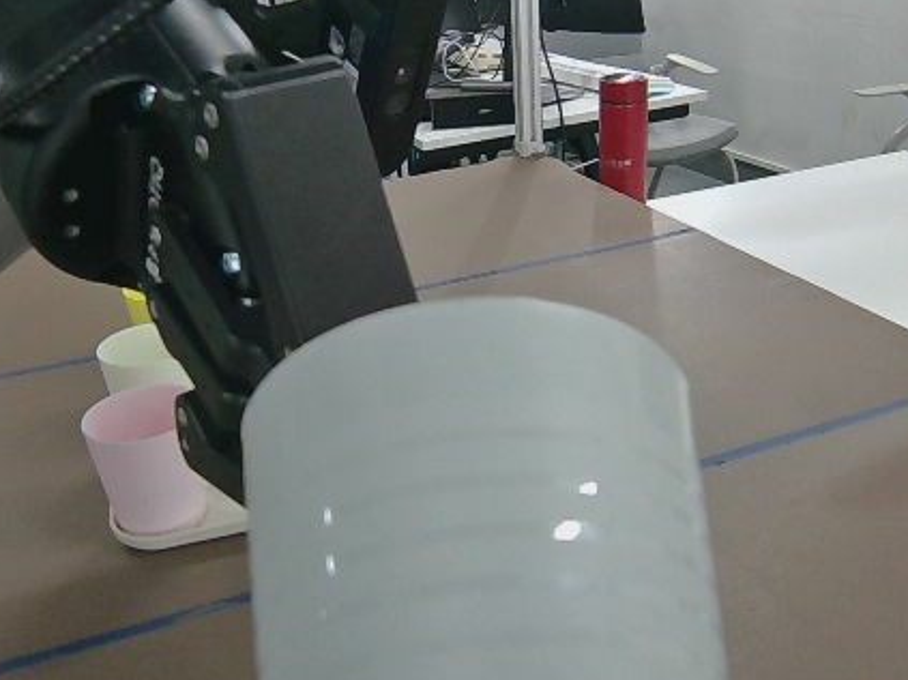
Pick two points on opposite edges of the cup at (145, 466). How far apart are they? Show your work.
True size ≈ 9.8 cm
Edges: (125, 390), (163, 533)
Size in the image = √((163 - 125)² + (533 - 390)²) = 148 px
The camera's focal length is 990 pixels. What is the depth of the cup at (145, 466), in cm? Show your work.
Depth = focal length × true size / size in the image = 990 × 9.8 / 148 = 65.6 cm
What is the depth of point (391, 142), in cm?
34.3
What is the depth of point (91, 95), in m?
0.25
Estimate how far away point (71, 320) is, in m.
1.02
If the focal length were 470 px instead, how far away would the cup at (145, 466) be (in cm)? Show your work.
Depth = focal length × true size / size in the image = 470 × 9.8 / 148 = 31.1 cm
